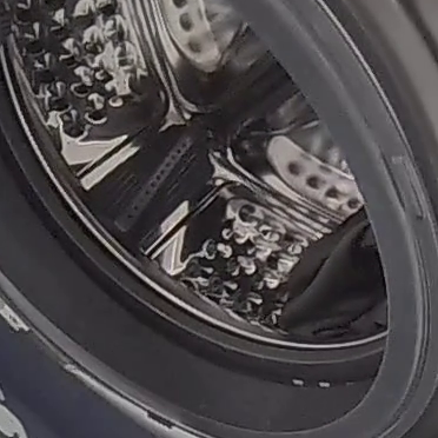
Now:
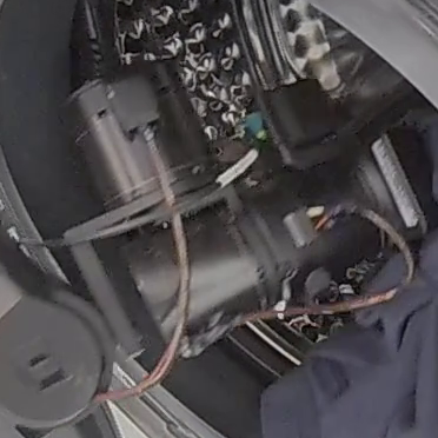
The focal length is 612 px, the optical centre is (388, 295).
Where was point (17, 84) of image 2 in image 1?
out of view
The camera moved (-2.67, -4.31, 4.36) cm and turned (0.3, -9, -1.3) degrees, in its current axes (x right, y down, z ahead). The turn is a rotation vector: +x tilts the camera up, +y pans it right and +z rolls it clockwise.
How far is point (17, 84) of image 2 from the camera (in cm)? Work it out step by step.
Match in image 1: out of view, so can't triangulate
Depth by eye ≈ 22.8 cm
